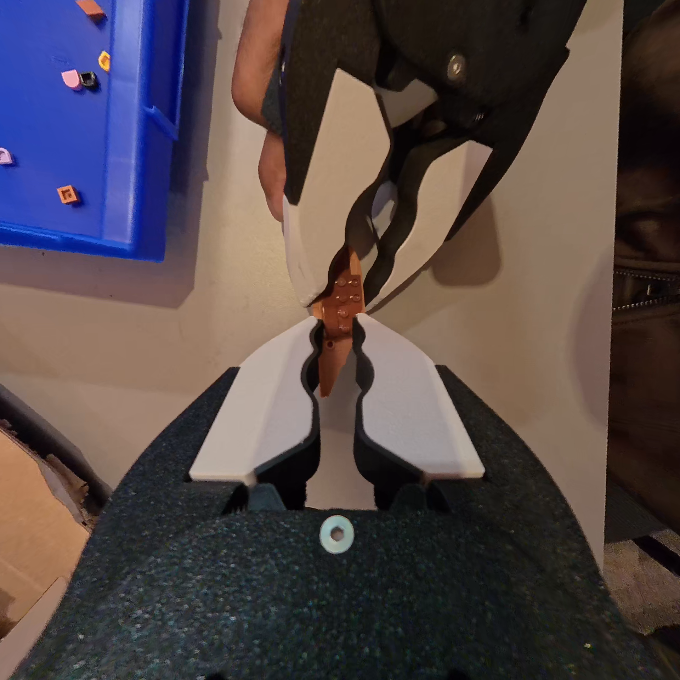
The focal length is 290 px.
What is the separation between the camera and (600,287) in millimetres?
196

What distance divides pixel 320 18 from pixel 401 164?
0.254ft

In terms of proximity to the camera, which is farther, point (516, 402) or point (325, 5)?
point (516, 402)

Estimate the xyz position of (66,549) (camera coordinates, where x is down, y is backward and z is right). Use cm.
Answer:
(13.9, -18.8, -18.1)

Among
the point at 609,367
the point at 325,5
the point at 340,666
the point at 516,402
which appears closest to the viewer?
the point at 340,666

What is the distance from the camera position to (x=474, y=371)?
19.8cm

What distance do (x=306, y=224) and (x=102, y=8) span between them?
18.3cm

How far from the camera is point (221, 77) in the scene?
16.5cm

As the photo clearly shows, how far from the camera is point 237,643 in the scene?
0.039 metres

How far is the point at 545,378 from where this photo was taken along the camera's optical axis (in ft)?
0.663

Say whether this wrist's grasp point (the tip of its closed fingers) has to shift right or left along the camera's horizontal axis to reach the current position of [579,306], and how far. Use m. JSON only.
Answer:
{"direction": "right", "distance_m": 0.167}

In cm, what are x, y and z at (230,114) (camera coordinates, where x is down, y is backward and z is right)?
(-13.2, -16.8, -6.4)

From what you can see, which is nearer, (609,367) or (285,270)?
(285,270)

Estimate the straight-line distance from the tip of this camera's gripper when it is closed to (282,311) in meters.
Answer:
0.055

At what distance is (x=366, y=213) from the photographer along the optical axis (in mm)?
179

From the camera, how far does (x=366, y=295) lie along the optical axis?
0.156 metres

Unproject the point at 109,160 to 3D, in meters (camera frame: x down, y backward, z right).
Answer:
(-0.076, -0.121, -0.098)

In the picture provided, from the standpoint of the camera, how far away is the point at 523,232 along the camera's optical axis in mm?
188

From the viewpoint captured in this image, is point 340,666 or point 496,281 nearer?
point 340,666

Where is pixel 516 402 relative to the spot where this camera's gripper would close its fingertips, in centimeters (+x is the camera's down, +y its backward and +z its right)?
(5.4, -5.9, 12.6)

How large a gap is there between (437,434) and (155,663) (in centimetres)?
6.2

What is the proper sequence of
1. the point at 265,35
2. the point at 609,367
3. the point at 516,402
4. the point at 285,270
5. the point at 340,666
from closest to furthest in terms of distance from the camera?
1. the point at 340,666
2. the point at 265,35
3. the point at 285,270
4. the point at 516,402
5. the point at 609,367

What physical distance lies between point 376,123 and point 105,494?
0.853 feet

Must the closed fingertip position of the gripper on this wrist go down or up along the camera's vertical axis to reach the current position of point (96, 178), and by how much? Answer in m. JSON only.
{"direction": "up", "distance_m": 0.083}

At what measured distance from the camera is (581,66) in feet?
0.582

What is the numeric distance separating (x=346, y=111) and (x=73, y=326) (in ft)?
0.650
